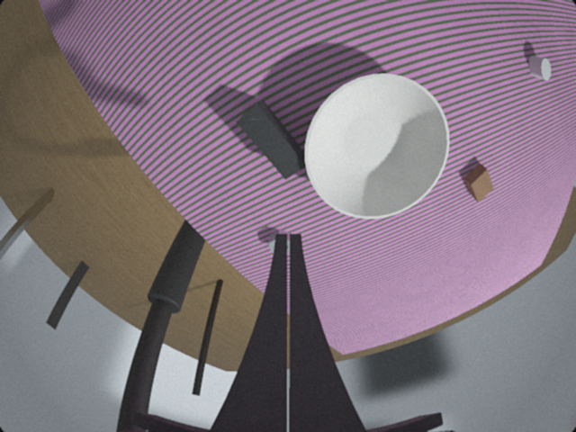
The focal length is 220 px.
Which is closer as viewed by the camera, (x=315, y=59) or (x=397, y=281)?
(x=315, y=59)

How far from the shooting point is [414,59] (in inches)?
6.59

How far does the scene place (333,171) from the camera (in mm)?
239

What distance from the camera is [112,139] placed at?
111.5 cm

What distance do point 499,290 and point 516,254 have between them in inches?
8.37

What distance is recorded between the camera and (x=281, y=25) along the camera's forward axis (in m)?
0.157

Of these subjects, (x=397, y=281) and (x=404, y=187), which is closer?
(x=404, y=187)

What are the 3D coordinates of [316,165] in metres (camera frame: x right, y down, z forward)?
(0.029, -0.051, 0.218)

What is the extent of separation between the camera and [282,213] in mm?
296

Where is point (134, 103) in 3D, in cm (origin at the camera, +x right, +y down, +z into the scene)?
(-18.4, -13.4, 19.7)

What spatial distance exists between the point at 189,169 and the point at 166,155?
0.121 ft

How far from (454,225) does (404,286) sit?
0.174 metres

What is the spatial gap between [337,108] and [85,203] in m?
2.285

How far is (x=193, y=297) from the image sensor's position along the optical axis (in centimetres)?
223.1

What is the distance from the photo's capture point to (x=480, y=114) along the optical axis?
191 millimetres

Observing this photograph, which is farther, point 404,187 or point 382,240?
point 382,240

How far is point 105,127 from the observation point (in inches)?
41.63
